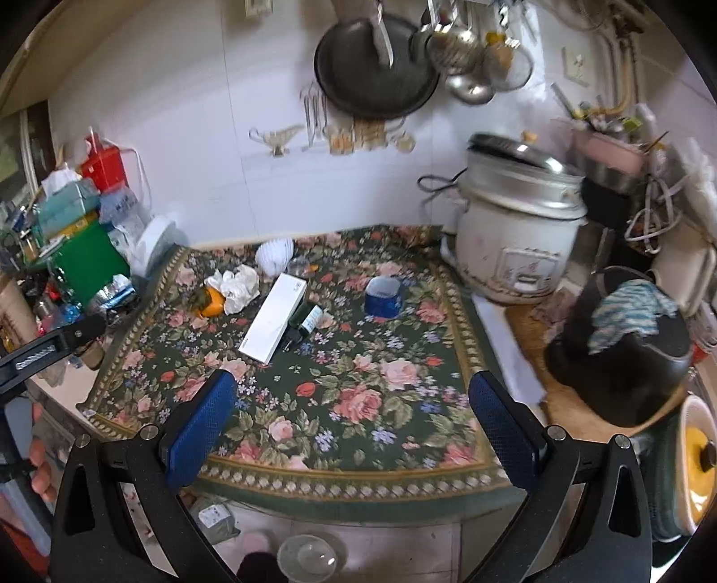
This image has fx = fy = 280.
How much is the distance from point (352, 333) to point (506, 287) (metres)?
Answer:
0.273
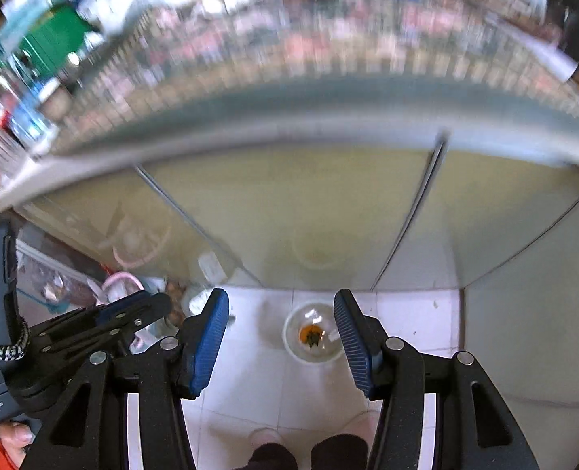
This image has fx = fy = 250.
How much is the distance from point (305, 144) to point (313, 172) (metres)?
Answer:
0.043
